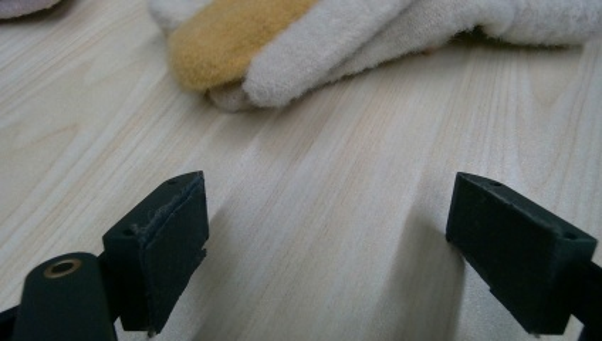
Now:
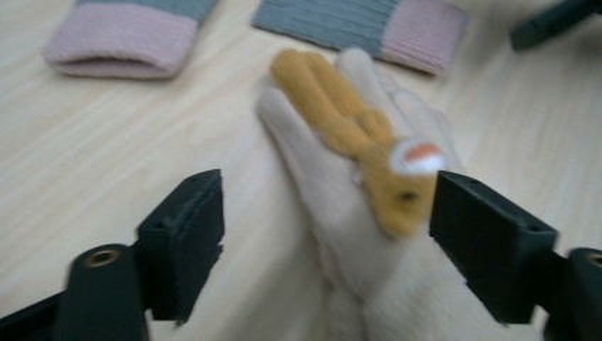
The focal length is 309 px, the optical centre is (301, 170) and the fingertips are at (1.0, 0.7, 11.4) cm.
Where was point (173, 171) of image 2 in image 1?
[59, 119]
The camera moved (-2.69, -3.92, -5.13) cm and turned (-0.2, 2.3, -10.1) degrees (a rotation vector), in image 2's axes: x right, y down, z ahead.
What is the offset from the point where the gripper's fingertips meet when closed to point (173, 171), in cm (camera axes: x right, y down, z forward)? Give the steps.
Same point in image 1: (59, 119)
Lens distortion: small
With the camera's turn undone = (59, 119) rotated by (0.2, -2.3, 10.1) degrees = (52, 72)
Shift in x = 52 - 173 = -121 px
Pixels from centre = 52 - 301 = -249 px
Depth = (focal length * move right - pixels from centre * move ahead) / shift = (309 * (-2.69) - (-249) * (-5.13)) / (-121) = (-831.21 - 1277.37) / (-121) = -2108.58 / (-121) = 17.4 cm
Right of the camera = (x - centre x) * depth / focal length = (173 - 301) * 17.4 / 309 = -7.2 cm
Down from the camera = (y - centre y) * depth / focal length = (171 - 170) * 17.4 / 309 = 0.1 cm
From the fingertips = (right, down, depth) - fingertips = (-7.2, 0.1, 17.4) - (1.0, 0.7, 11.4) = (-8.2, -0.6, 6.0) cm
Would the fingertips close on that exact spot? no
